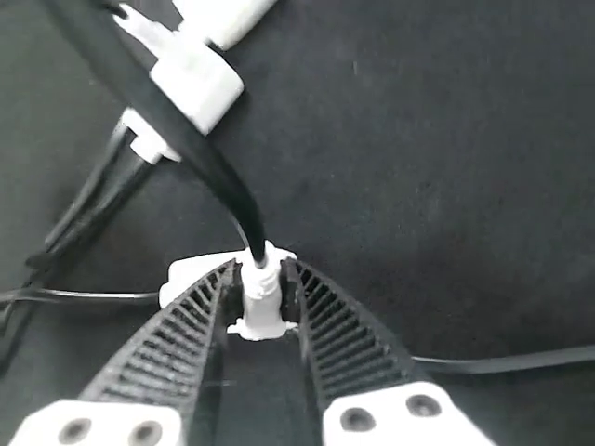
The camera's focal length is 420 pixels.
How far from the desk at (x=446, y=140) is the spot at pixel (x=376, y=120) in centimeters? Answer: 3.0 cm
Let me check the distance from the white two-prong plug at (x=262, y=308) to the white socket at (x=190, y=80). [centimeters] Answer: 11.4 cm
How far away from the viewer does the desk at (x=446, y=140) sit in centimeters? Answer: 16.9 cm
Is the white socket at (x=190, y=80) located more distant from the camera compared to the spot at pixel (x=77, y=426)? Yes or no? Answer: yes
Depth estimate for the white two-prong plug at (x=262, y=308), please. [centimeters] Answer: 12.3 cm
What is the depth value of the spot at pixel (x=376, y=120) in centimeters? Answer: 17.8 cm
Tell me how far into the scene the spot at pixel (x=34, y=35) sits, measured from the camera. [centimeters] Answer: 25.1 cm
